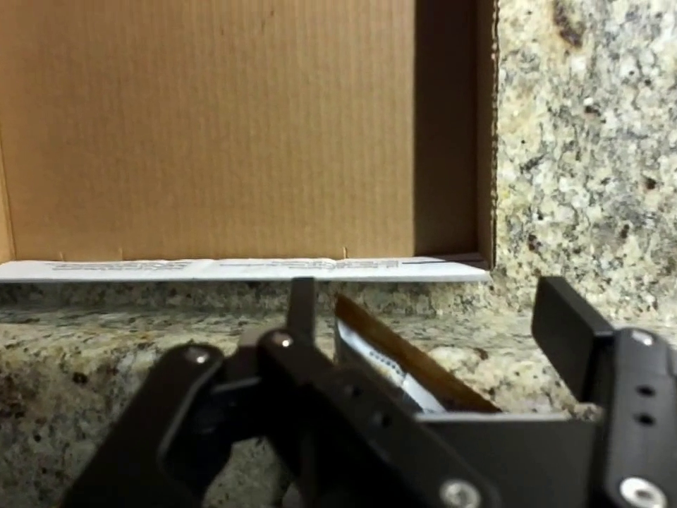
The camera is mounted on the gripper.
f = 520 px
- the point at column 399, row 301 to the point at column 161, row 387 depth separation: 223mm
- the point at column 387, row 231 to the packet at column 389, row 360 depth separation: 137mm
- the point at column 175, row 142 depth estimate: 330mm
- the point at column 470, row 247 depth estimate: 311mm
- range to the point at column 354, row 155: 314mm
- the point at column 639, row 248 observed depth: 301mm
